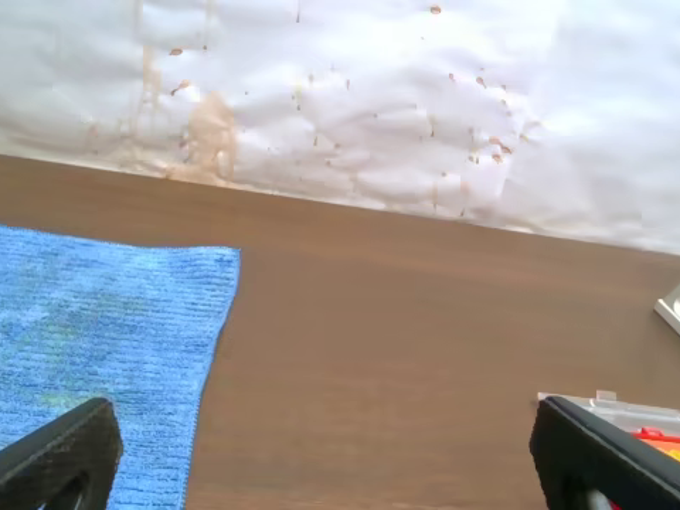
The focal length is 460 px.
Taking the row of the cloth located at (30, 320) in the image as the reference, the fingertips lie below it.
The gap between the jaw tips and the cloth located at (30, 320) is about 32.7 cm.
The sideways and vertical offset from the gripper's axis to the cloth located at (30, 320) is 22.7 cm left and 12.3 cm down.
